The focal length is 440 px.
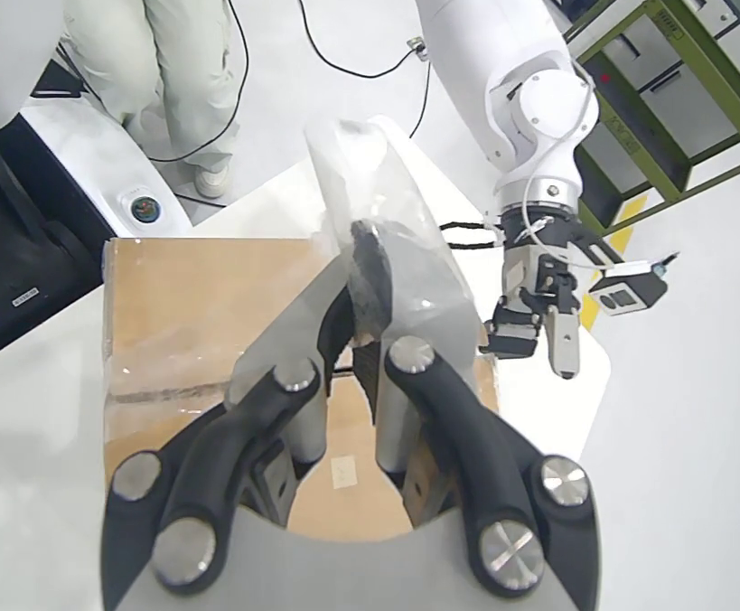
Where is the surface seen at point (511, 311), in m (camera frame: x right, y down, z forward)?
(0.134, 0.007, 0.423)

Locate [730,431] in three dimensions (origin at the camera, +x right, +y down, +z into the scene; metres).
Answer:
(1.650, 0.589, 1.961)

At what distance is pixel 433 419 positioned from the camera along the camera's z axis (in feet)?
0.262

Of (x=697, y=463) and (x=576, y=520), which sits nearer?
(x=576, y=520)

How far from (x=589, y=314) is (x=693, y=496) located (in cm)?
81.2

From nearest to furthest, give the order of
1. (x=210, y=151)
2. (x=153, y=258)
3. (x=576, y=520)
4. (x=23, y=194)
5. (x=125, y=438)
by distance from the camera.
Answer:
(x=576, y=520)
(x=125, y=438)
(x=153, y=258)
(x=23, y=194)
(x=210, y=151)

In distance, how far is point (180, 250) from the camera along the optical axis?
31.7 centimetres

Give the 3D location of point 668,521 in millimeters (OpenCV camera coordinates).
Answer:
(1087, 800, 1600)

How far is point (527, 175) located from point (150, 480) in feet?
1.232

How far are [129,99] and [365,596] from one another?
2.947ft

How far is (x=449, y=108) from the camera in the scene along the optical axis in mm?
1729

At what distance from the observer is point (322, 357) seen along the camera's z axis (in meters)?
0.093

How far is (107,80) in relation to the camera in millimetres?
684

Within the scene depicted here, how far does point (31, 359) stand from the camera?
389 millimetres

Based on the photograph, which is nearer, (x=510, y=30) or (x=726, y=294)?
(x=510, y=30)

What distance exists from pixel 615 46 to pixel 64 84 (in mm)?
1842

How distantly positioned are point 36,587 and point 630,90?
2074mm

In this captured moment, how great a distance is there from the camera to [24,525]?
0.353m

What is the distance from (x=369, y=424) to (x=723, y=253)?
300.9 centimetres

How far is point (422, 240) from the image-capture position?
10.5cm

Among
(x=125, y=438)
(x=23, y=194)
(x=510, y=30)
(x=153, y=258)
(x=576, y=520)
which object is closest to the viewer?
(x=576, y=520)

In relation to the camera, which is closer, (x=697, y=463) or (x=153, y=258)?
(x=153, y=258)

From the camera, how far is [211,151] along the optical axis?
38.28 inches
